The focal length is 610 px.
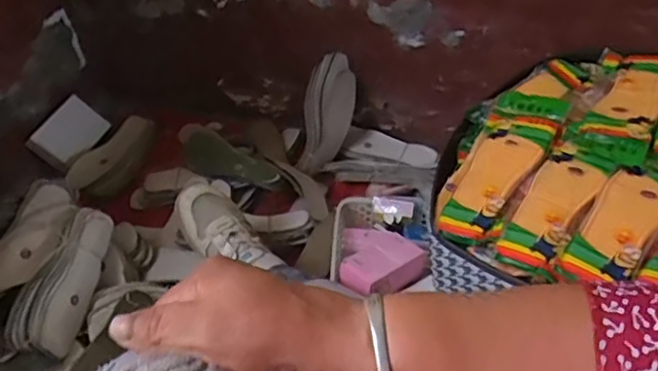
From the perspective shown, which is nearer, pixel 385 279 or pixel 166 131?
pixel 385 279

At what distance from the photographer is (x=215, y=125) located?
1.386 meters

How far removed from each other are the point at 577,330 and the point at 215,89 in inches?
46.50

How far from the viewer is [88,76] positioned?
1.457 m

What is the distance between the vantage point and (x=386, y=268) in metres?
0.890

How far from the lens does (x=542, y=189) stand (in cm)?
68.7

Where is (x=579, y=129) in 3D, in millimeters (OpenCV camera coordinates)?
(309, -69, 747)

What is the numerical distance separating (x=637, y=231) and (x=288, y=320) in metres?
0.482

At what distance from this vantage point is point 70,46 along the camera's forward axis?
1.367 m

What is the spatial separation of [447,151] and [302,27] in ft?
1.641

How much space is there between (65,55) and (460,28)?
87.3 cm

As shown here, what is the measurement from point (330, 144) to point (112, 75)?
0.604m

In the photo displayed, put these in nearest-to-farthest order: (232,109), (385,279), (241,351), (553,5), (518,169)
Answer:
(241,351) → (518,169) → (385,279) → (553,5) → (232,109)

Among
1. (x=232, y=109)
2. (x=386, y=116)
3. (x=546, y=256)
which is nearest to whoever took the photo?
(x=546, y=256)

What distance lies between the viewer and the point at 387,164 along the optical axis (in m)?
1.176

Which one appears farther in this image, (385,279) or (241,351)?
(385,279)

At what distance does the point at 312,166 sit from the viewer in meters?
1.204

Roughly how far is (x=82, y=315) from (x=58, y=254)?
102 mm

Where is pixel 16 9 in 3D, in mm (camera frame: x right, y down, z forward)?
(-606, -342, 1179)

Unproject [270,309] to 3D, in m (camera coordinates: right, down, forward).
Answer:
(-0.027, 0.057, 0.279)

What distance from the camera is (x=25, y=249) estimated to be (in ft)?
3.105

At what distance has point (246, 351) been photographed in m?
0.274

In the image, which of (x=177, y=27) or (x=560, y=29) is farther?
(x=177, y=27)
